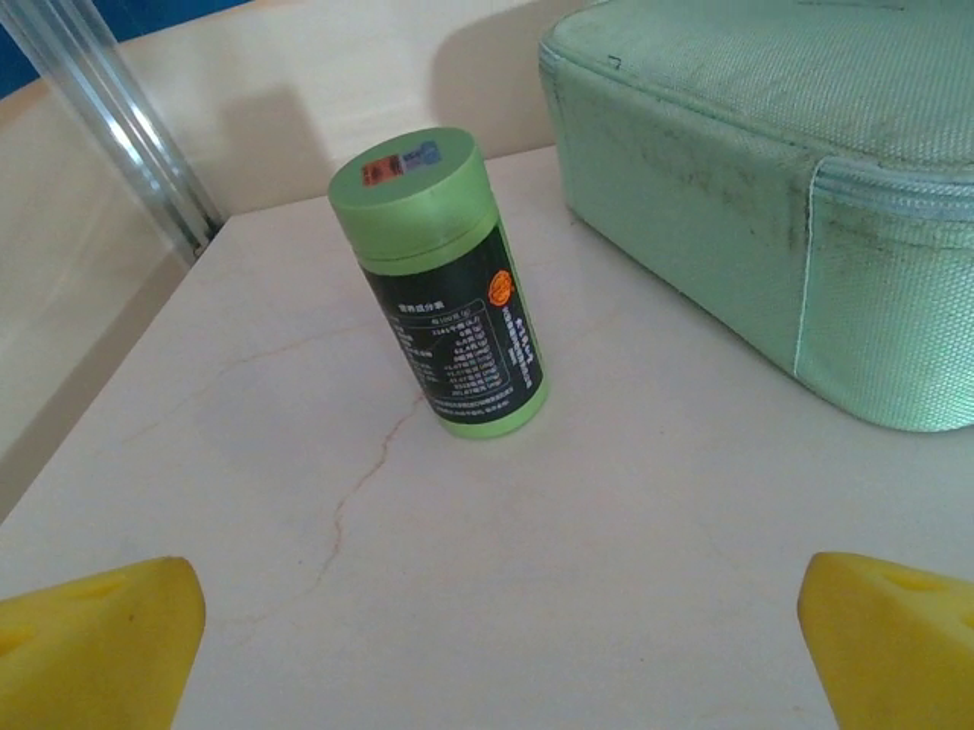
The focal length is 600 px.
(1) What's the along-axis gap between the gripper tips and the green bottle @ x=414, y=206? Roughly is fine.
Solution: 10cm.
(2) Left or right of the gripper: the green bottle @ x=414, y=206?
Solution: Left.
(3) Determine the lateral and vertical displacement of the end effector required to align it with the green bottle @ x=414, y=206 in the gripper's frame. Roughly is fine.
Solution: Left: 2cm, up: 4cm.
